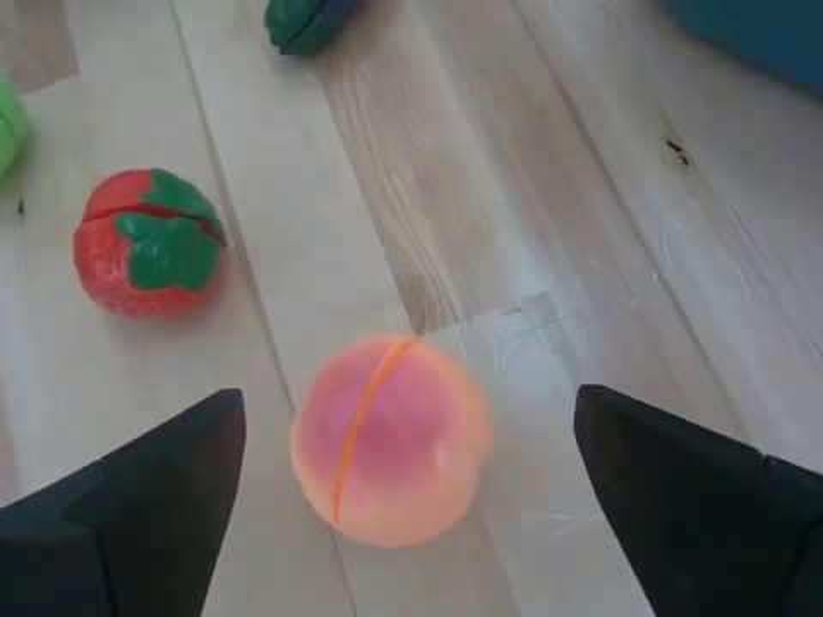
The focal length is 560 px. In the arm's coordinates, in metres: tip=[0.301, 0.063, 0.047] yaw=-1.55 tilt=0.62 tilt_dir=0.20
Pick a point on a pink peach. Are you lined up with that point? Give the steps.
Pink peach: pixel (391, 439)
Where the gripper would land if lowered straight down: (414, 414)
Error right in the picture ~ -0.006 m
Error up in the picture ~ -0.005 m
Picture right, in the arm's axes = (cos(yaw), sin(yaw)) = (cos(-1.55), sin(-1.55)) = (0.021, -1.000)
Picture up, in the arm's axes = (-sin(yaw), cos(yaw)) = (1.000, 0.021)
Move = error right * picture right + error up * picture up = -0.006 * (0.021, -1.000) + (-0.005) * (1.000, 0.021) = (-0.005, 0.006) m
Target = tip + move = (0.301, 0.063) + (-0.005, 0.006) = (0.296, 0.069) m
Length of the move = sqrt((-0.005)**2 + 0.006**2) = 0.008 m
Lined up (within 0.02 m)? 0.008 < 0.02, so yes
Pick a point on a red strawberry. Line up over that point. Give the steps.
Red strawberry: pixel (148, 244)
Where the gripper would land if lowered straight down: (414, 414)
Error right in the picture ~ -0.073 m
Error up in the picture ~ 0.048 m
Picture right, in the arm's axes = (cos(yaw), sin(yaw)) = (cos(-1.55), sin(-1.55)) = (0.021, -1.000)
Picture up, in the arm's axes = (-sin(yaw), cos(yaw)) = (1.000, 0.021)
Move = error right * picture right + error up * picture up = -0.073 * (0.021, -1.000) + 0.048 * (1.000, 0.021) = (0.046, 0.074) m
Target = tip + move = (0.301, 0.063) + (0.046, 0.074) = (0.347, 0.137) m
Length of the move = sqrt(0.046**2 + 0.074**2) = 0.087 m
Lined up before the move (within 0.02 m)? 0.087 >= 0.02, so no
